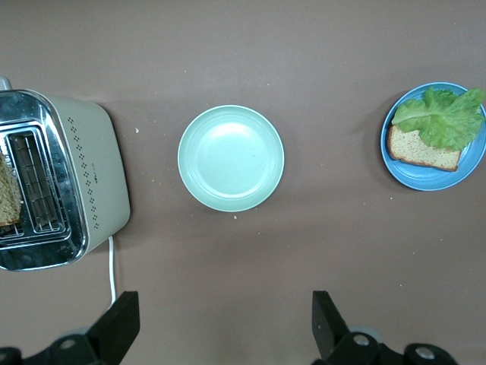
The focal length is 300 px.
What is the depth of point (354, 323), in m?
0.63
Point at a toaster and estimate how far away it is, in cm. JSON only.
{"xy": [92, 183], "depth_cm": 44.1}
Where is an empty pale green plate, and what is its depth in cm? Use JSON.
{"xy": [231, 157], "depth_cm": 56.2}
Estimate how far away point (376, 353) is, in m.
0.10
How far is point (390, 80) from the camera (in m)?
0.54
